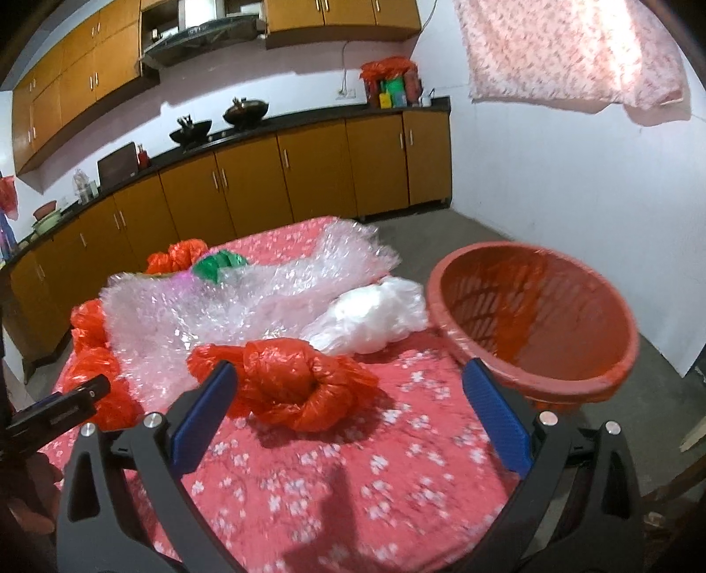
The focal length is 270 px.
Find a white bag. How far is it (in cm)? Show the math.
Position in the image: (371, 317)
Endpoints: (353, 289), (376, 351)
Apparent size = √((376 − 353)² + (351 − 289)²) = 66 px
True size ≈ 5.4 cm
Distance = focal length × true size / apparent size = 270 × 5.4 / 66 = 22.1 cm
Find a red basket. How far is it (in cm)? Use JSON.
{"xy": [555, 331], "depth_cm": 34.9}
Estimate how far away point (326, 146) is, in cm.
146.7
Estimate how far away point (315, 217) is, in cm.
168.8
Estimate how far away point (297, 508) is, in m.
0.124
